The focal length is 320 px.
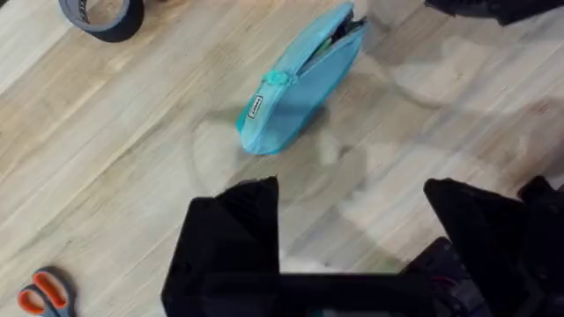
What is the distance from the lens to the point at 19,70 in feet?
1.54

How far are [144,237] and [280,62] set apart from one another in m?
0.33

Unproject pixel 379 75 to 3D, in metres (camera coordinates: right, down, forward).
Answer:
(0.151, -0.131, 0.485)

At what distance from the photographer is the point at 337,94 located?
0.48 metres

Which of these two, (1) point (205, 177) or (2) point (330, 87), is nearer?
(2) point (330, 87)

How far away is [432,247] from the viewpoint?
50.2cm

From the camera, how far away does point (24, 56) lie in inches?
18.44

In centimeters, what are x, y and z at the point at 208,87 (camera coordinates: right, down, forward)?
(-10.6, -11.1, 47.9)

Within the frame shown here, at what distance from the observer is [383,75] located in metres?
0.48

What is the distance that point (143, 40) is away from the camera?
1.547 ft

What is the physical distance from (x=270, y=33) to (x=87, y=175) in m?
0.35

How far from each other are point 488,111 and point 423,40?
14.9cm

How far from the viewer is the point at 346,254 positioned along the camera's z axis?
0.50 m

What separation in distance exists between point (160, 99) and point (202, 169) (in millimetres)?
121

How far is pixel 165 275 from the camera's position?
0.50 metres

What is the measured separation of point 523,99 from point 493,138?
75 millimetres

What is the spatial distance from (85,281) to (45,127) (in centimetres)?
24.2

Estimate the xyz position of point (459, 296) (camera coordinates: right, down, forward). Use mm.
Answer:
(281, 210, 500)

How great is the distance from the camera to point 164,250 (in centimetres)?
49.5

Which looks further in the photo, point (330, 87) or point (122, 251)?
point (122, 251)
